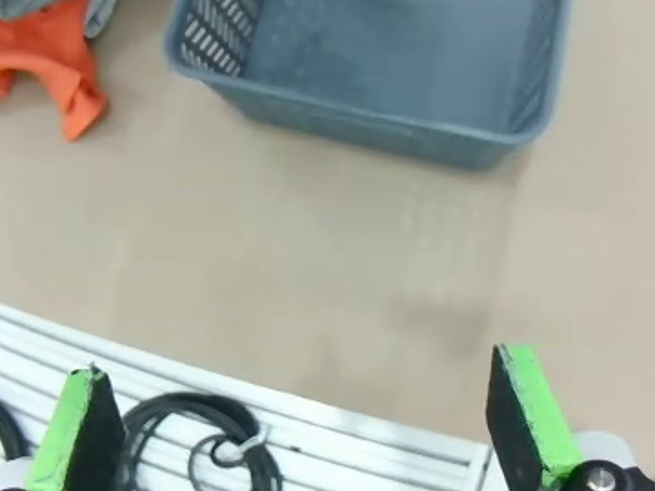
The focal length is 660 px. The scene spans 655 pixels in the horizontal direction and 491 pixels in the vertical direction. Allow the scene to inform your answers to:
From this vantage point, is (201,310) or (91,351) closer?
(201,310)

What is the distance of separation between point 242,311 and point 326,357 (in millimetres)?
68

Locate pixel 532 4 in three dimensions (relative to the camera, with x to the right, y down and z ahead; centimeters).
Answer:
(15.4, -17.9, 45.8)

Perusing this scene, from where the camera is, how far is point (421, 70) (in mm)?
466

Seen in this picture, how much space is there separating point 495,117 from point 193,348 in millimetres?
273

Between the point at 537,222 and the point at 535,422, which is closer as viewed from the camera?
the point at 535,422

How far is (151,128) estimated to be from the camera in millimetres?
492

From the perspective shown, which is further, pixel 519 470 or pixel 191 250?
pixel 191 250

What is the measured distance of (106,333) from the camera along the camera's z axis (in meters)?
0.483

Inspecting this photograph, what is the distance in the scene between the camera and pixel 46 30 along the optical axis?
0.478 meters

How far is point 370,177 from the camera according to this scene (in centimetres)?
46.7

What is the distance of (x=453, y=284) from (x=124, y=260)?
24.3cm

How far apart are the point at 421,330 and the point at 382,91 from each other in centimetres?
17.1

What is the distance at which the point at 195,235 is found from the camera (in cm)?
48.0

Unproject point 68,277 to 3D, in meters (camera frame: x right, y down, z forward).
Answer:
(-0.202, 0.026, 0.491)

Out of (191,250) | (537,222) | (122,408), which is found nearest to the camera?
(537,222)

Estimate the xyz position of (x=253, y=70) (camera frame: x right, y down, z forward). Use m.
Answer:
(-0.055, -0.131, 0.482)

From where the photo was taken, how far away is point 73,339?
637mm

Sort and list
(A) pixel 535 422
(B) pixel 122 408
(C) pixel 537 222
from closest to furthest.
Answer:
(A) pixel 535 422
(C) pixel 537 222
(B) pixel 122 408

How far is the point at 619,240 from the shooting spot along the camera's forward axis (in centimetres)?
43.9

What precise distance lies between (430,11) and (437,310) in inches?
8.59

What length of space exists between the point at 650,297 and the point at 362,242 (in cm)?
21.0

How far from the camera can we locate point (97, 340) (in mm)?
632
